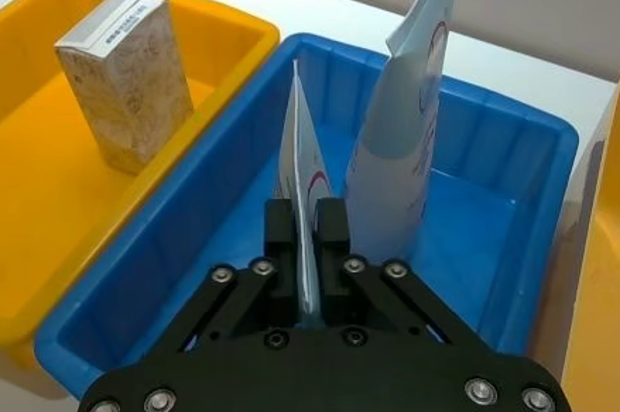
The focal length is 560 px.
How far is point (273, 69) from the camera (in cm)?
32.1
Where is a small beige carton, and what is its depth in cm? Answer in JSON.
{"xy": [117, 55], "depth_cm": 28.1}
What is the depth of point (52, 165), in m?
0.36
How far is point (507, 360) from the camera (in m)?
0.11
